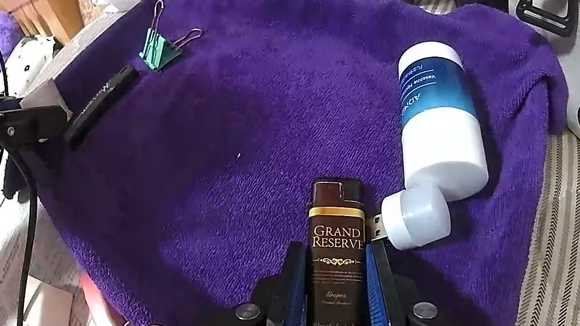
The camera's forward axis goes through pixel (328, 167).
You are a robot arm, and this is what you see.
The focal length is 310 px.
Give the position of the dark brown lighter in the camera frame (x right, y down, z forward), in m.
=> (0.000, 0.046, 0.108)
